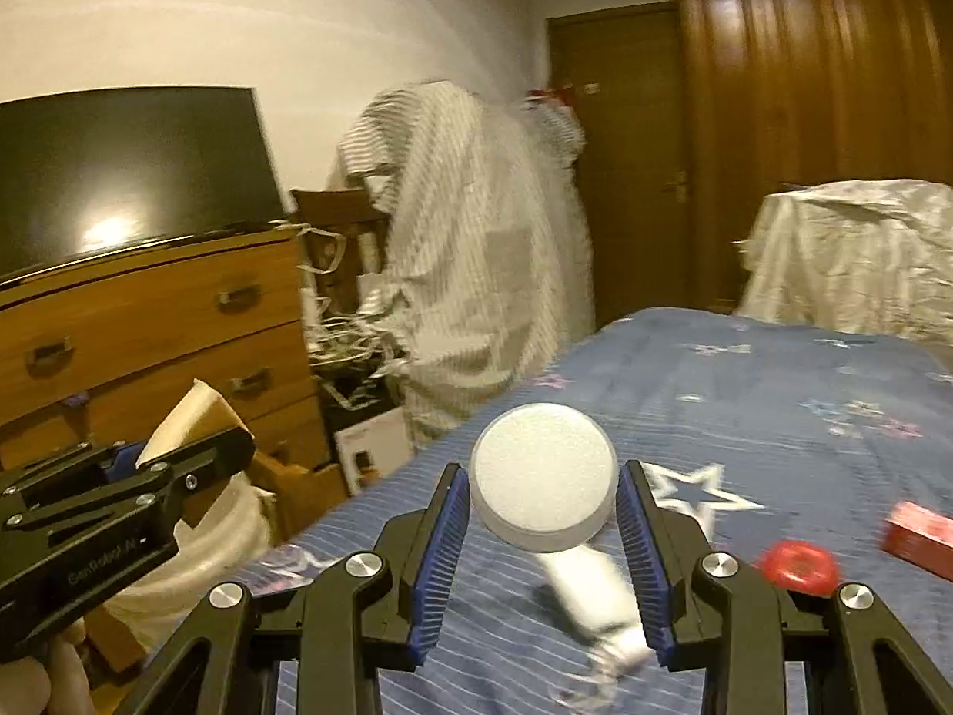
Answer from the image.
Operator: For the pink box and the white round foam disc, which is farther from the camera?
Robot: The pink box.
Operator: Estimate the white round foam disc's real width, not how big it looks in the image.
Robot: Approximately 0.036 meters.
